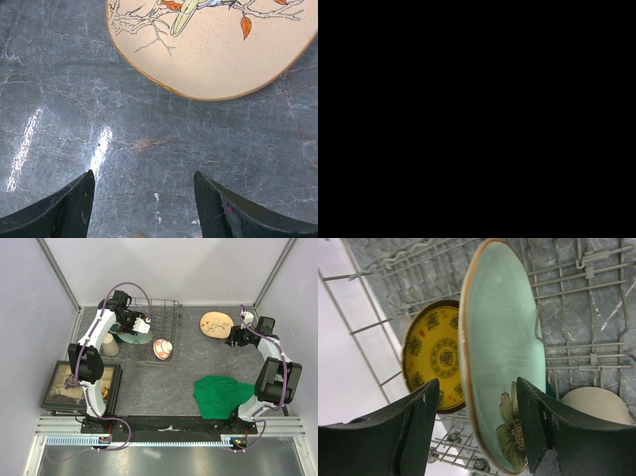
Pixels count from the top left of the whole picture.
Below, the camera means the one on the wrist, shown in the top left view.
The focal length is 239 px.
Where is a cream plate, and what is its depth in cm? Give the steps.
Location: (215, 48)
Opposite edges: (117, 50), (304, 50)
Span in the image = 304 - 117 = 187 px
True span ≈ 16.4 cm
Distance = focal length · true span / span in the image = 239 · 16.4 / 187 = 21.0 cm
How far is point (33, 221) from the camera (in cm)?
7.5
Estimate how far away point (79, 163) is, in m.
0.273
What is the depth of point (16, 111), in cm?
29.4
